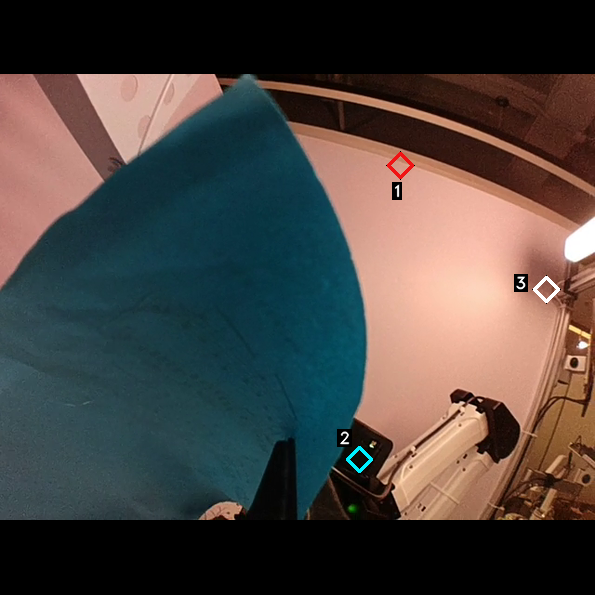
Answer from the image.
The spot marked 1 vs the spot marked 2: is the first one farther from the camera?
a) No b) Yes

b) Yes

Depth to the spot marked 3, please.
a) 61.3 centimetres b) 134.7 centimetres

a) 61.3 centimetres

